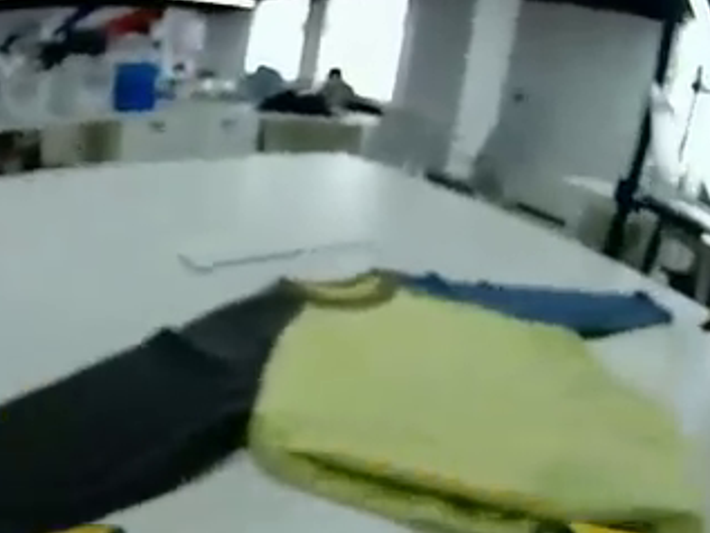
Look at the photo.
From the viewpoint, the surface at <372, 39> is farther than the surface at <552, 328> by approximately 4.873 m.
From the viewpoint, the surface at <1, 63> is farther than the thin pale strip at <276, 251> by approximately 3.899 m.
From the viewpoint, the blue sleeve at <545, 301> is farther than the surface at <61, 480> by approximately 0.344 m.
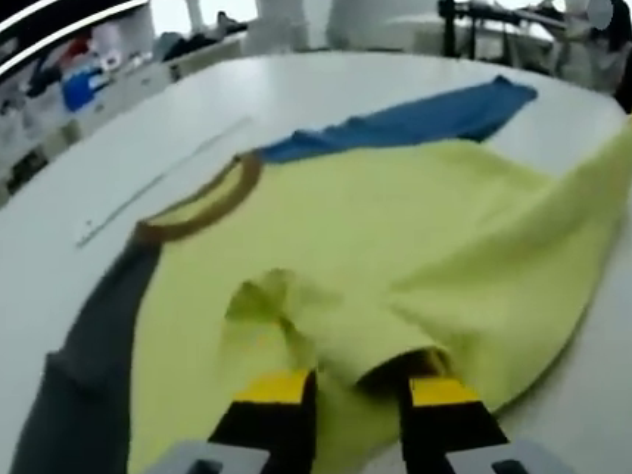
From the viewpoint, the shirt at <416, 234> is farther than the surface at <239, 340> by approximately 0.043 m.
